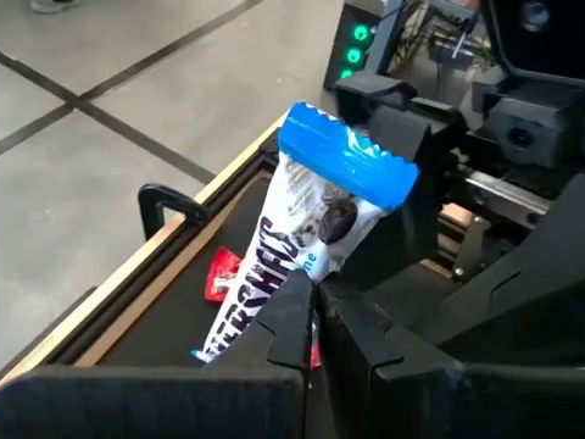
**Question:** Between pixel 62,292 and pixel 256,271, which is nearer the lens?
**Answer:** pixel 256,271

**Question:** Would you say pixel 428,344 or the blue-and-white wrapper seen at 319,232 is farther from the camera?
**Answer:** blue-and-white wrapper seen at 319,232

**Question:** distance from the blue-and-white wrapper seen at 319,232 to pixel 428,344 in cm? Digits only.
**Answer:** 4.0

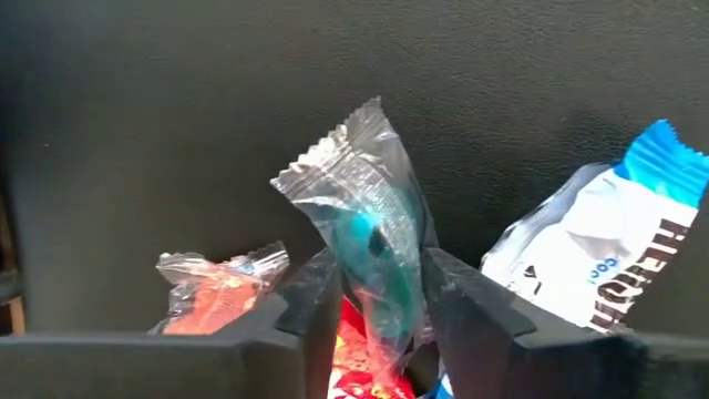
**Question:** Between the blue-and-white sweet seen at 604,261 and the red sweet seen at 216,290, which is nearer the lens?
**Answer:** blue-and-white sweet

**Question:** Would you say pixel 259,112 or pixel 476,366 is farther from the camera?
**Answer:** pixel 259,112

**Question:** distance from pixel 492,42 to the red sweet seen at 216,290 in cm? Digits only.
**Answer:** 10.3

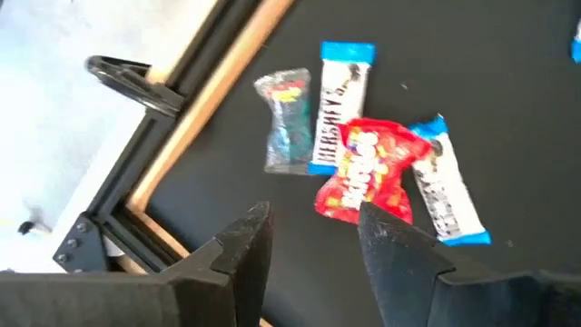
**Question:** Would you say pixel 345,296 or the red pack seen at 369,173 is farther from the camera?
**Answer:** pixel 345,296

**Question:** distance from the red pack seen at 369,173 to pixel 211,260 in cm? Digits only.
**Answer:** 14.7

